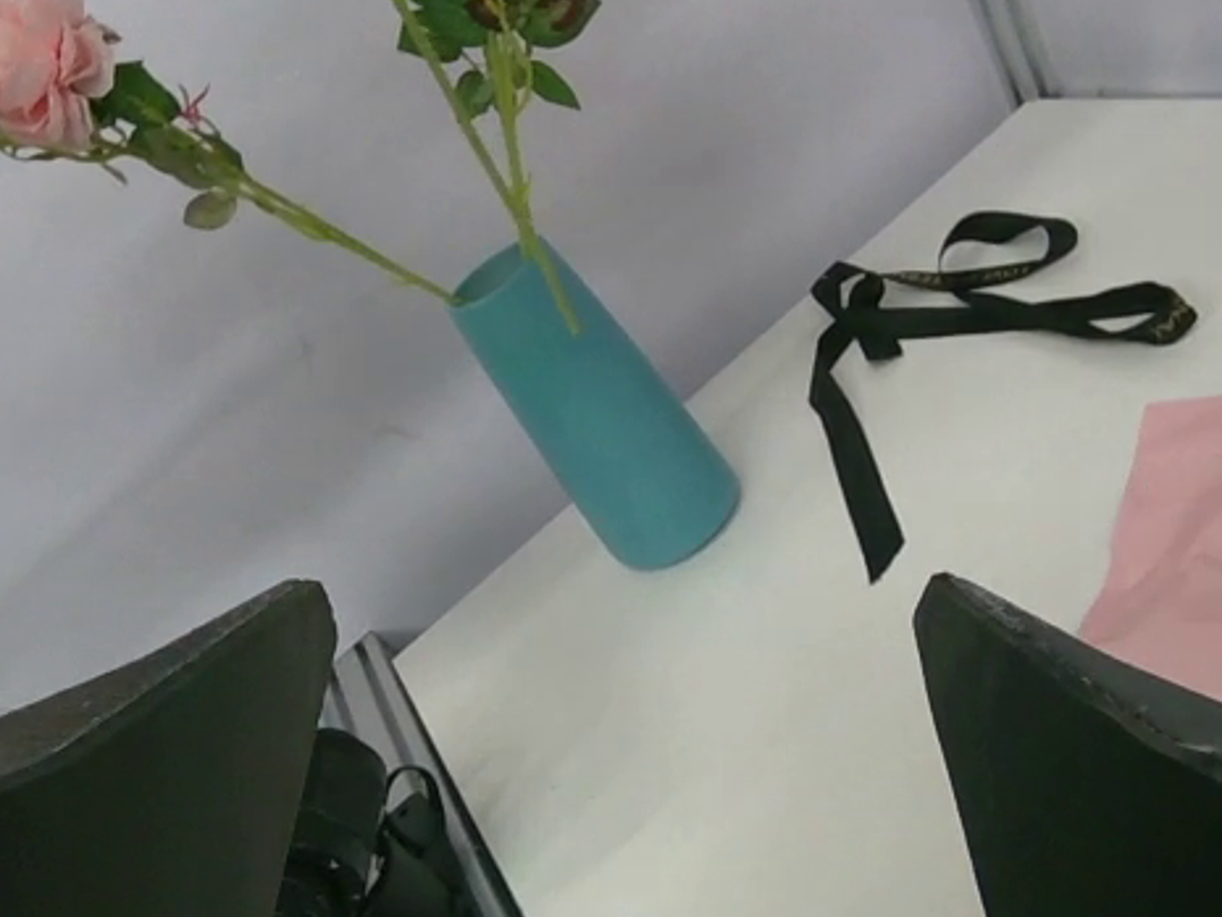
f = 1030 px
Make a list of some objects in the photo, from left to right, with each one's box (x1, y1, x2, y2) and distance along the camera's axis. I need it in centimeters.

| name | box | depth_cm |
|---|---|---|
| teal vase | [452, 244, 738, 570] | 63.0 |
| black ribbon | [809, 210, 1198, 583] | 58.7 |

